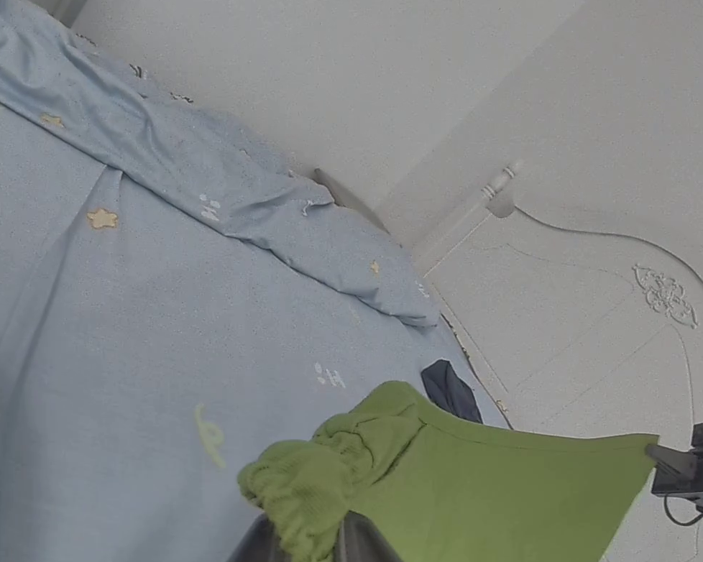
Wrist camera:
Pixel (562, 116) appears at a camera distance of 132.0 centimeters.
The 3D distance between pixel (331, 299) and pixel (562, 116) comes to 130.1 centimeters.
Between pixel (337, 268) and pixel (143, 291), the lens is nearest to pixel (143, 291).
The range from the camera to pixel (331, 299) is 62.1 centimeters.
